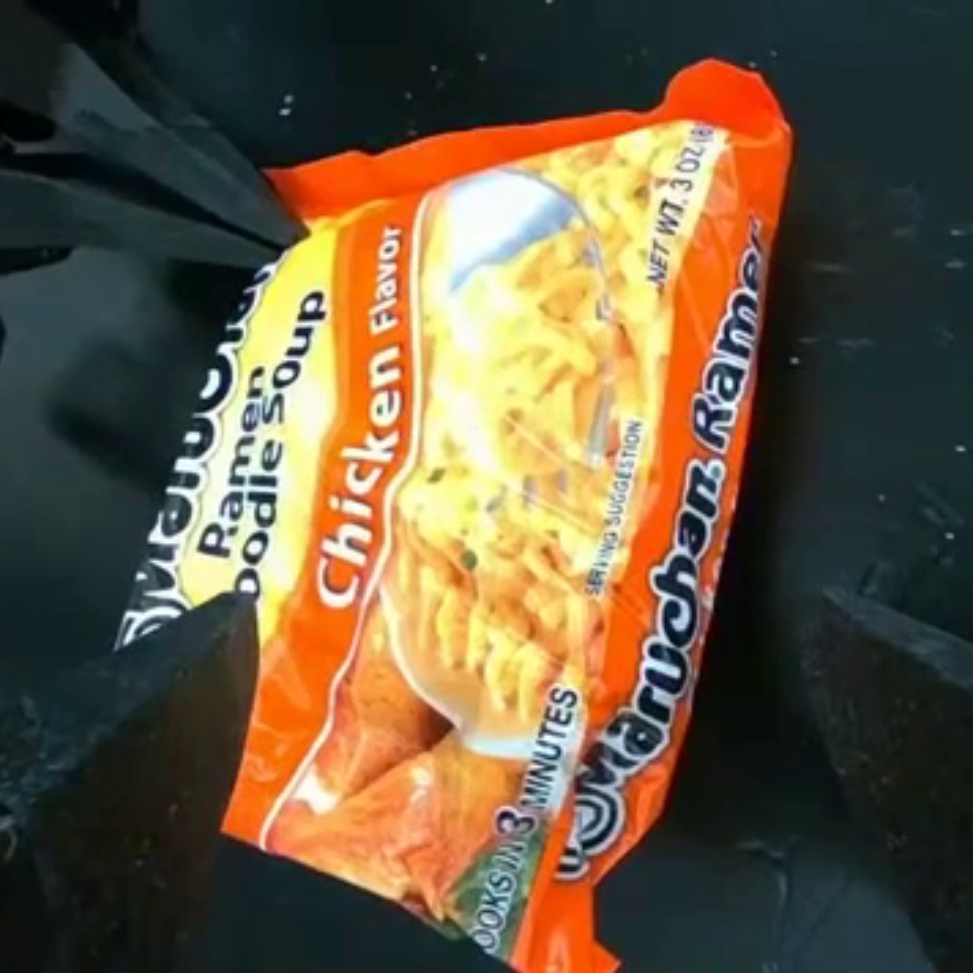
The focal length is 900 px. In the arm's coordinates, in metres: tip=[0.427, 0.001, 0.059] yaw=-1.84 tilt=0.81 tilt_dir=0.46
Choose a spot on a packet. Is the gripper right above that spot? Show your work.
Packet: pixel (474, 547)
Going straight down, the gripper lands at: (618, 642)
Gap right in the picture ≈ -0.020 m
Gap up in the picture ≈ 0.014 m
Picture right, in the arm's axes = (cos(yaw), sin(yaw)) = (cos(-1.84), sin(-1.84)) = (-0.266, -0.964)
Picture up, in the arm's axes = (-sin(yaw), cos(yaw)) = (0.964, -0.266)
Move = gap right · picture right + gap up · picture up = -0.020 · (-0.266, -0.964) + 0.014 · (0.964, -0.266) = (0.019, 0.016) m
Goal = tip + move = (0.427, 0.001) + (0.019, 0.016) = (0.446, 0.017) m
Distance to move = √(0.019² + 0.016²) = 0.025 m
Lined up (within 0.02 m)? 0.025 ≥ 0.02, so no
